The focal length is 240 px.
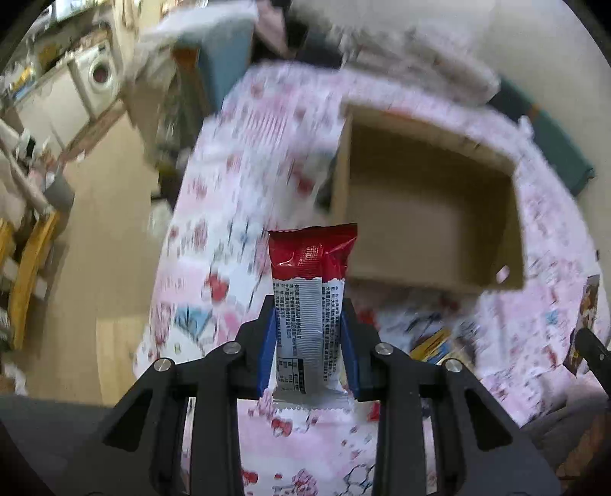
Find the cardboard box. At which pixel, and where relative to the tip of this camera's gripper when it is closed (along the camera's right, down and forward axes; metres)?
(432,214), offset (0.197, -0.083, 0.202)

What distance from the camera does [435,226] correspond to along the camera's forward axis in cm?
32.8

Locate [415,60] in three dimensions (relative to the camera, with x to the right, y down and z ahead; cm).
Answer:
(44.6, -75.6, 66.5)

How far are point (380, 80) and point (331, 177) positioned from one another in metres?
0.659

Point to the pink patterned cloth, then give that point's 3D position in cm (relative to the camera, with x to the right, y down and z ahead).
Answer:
(229, 191), at (-12.5, -8.6, 36.0)

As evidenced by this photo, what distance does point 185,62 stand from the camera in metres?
0.297

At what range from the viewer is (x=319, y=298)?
103 mm

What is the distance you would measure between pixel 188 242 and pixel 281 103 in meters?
0.375

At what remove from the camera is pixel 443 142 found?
25.0cm

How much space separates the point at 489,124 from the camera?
0.690 m

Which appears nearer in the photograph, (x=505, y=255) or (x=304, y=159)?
(x=505, y=255)

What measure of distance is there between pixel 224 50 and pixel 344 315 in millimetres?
572

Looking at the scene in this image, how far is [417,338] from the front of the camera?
265mm

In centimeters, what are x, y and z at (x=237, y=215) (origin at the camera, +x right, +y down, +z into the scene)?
(-10.2, -4.2, 33.4)

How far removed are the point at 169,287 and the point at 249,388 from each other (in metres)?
0.280

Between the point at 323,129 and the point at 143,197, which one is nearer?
the point at 323,129

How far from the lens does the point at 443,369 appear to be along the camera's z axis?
63mm

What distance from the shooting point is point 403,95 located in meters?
0.649

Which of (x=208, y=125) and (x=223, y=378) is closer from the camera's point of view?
(x=223, y=378)
